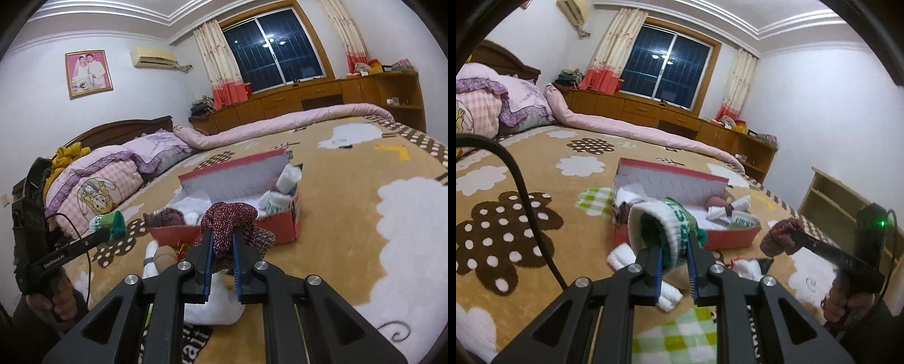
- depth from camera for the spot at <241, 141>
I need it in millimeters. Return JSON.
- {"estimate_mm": 1118}
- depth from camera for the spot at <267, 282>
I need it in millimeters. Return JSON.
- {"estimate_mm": 64}
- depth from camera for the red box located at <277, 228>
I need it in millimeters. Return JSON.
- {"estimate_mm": 209}
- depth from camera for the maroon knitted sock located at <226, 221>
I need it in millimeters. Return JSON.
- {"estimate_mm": 119}
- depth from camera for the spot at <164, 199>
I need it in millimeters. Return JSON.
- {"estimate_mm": 636}
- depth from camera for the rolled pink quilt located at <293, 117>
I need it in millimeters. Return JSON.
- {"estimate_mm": 1014}
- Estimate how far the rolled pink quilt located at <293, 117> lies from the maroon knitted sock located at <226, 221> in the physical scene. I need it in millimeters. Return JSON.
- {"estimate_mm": 1121}
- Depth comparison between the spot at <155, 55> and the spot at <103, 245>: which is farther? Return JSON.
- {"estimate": "spot at <155, 55>"}
